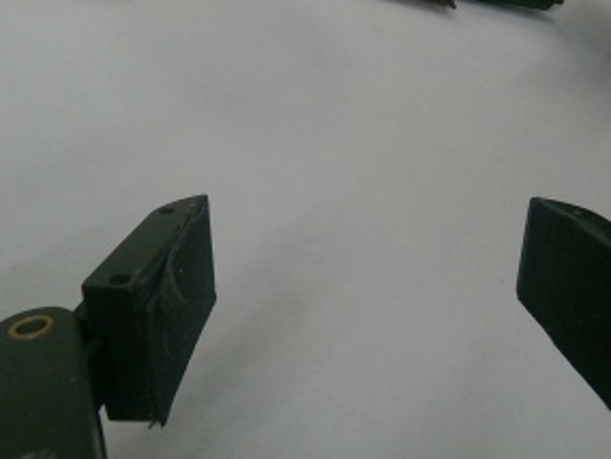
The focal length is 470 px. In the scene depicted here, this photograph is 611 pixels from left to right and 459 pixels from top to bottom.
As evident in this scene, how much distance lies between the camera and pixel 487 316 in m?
0.19

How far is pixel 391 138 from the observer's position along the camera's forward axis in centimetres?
22.5

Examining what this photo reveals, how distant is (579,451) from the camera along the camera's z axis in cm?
16.7

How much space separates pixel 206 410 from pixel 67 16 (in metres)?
0.17

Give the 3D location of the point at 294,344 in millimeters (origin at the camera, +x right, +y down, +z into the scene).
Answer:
(-3, 37, 153)

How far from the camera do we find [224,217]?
0.17 metres

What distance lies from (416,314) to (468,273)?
0.04 meters

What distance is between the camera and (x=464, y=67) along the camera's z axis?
0.28 meters

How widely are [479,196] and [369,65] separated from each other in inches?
3.66

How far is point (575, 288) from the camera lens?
0.09 meters

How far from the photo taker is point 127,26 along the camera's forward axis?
0.678ft

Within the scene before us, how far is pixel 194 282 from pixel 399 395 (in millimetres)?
96

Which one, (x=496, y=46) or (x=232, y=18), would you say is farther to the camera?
(x=496, y=46)

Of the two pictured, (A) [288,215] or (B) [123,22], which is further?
(B) [123,22]

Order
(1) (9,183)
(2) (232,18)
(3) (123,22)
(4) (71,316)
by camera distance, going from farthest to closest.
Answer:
(2) (232,18)
(3) (123,22)
(1) (9,183)
(4) (71,316)

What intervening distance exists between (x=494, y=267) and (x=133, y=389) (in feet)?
0.56

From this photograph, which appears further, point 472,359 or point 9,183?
point 472,359

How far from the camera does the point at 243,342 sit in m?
0.15

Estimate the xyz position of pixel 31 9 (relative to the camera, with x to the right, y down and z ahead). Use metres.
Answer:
(-0.114, -0.091, 0.194)

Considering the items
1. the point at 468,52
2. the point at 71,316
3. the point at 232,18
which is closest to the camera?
the point at 71,316

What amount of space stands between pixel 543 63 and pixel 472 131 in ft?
0.41

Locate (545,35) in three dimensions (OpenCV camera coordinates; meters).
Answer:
(0.185, -0.149, 0.348)

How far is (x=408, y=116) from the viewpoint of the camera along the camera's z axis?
0.24 m
